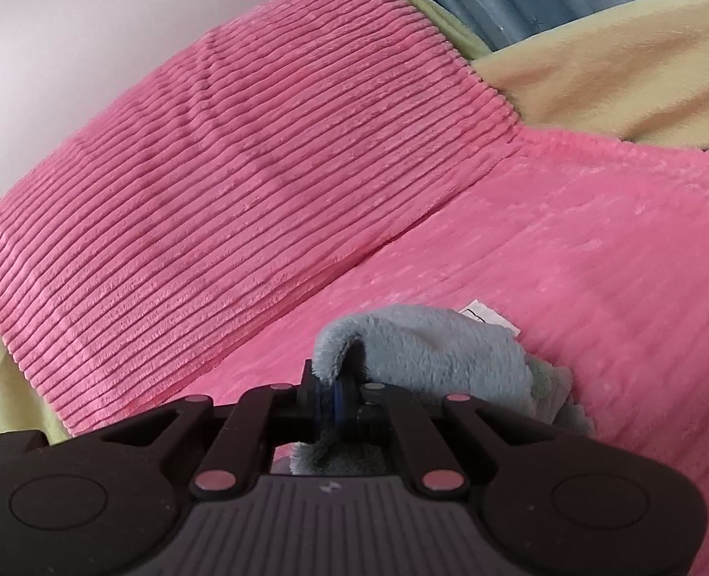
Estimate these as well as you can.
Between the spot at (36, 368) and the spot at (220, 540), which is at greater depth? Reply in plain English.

The farther one is the spot at (36, 368).

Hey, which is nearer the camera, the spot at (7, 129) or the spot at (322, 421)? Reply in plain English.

Closer: the spot at (322, 421)

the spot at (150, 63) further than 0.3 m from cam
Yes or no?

yes

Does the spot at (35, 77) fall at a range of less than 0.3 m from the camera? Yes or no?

no

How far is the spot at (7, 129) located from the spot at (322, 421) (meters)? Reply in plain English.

Close to 0.814 m.

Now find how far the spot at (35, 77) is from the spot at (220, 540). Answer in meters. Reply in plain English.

About 0.837 m, straight-line.

